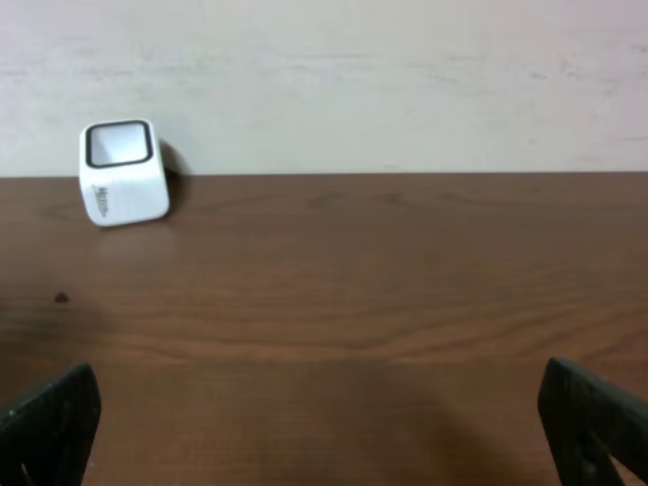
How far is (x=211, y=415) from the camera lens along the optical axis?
27.9 cm

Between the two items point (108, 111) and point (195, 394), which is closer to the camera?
point (195, 394)

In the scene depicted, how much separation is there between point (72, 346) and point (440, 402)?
0.275 m

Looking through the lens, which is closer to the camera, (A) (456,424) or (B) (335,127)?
(A) (456,424)

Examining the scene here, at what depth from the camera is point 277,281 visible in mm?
402

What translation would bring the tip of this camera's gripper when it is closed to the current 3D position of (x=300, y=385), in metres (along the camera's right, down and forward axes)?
(-0.014, 0.063, 0.205)

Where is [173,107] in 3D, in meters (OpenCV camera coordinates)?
(-0.198, -0.178, 0.568)

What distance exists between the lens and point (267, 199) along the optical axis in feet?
1.790

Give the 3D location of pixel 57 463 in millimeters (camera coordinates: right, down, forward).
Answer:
(-50, 41, 80)

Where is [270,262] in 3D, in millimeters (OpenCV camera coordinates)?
(-52, 19, 428)

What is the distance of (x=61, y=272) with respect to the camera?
1.361ft

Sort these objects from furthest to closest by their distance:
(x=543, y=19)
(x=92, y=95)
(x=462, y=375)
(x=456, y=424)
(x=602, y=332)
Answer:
(x=92, y=95)
(x=543, y=19)
(x=602, y=332)
(x=462, y=375)
(x=456, y=424)

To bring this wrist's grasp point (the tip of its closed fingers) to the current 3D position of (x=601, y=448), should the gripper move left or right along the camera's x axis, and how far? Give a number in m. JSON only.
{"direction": "right", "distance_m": 0.054}

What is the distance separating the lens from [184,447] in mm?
260

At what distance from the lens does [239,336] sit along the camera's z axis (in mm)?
340

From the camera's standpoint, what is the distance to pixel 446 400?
29.0cm

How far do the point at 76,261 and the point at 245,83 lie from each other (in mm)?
293

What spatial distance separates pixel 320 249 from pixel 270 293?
0.084 meters

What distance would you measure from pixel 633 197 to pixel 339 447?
503 millimetres

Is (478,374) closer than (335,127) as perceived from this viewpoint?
Yes

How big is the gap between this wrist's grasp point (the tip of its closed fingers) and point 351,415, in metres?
0.201

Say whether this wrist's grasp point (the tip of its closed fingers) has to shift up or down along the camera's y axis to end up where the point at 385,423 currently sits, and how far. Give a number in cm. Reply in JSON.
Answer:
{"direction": "down", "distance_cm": 7.8}

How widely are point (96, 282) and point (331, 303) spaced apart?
21.9 centimetres

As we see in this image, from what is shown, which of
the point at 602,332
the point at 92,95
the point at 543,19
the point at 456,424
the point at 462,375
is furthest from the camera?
the point at 92,95

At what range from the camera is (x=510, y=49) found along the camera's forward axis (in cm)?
53.9

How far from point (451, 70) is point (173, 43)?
346 mm

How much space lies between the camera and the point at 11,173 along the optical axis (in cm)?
61.1
